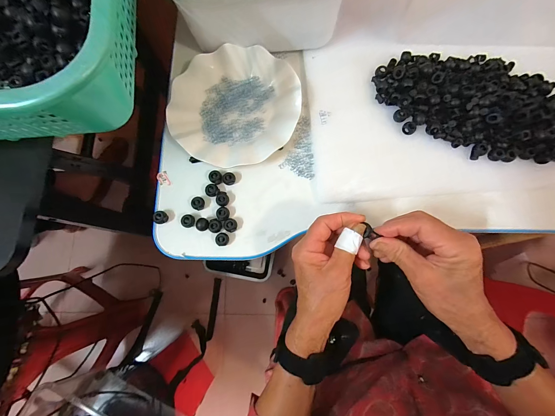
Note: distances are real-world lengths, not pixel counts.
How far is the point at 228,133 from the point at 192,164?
0.07 metres

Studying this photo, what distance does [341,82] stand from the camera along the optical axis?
380mm

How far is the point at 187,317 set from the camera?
0.95 meters

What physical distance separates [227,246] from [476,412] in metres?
0.33

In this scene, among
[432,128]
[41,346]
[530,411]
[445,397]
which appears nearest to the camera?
[530,411]

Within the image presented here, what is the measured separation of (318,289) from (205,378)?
0.80 m

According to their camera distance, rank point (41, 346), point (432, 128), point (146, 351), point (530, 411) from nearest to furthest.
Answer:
point (530, 411)
point (432, 128)
point (41, 346)
point (146, 351)

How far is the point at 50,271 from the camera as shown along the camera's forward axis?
107.1cm

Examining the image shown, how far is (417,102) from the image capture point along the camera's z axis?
35.9cm

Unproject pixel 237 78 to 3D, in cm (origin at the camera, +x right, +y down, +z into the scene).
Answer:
(-6.1, -19.7, 38.4)

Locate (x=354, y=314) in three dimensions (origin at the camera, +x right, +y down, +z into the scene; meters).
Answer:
(0.133, 0.185, 0.439)

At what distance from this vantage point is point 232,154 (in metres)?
0.35

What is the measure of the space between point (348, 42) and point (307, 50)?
2.48 inches

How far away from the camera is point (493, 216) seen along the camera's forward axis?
356 millimetres

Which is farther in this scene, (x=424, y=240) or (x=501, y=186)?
(x=501, y=186)

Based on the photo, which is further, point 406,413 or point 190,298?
point 190,298

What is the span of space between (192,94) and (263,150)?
14.3cm

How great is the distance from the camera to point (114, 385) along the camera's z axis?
0.60 meters

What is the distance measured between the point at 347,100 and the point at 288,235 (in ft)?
0.71

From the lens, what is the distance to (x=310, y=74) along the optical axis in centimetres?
38.6

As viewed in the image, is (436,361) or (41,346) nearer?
(436,361)

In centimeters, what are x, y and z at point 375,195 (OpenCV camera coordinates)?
(13.7, -1.8, 35.4)

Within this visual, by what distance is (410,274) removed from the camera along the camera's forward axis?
25.0cm
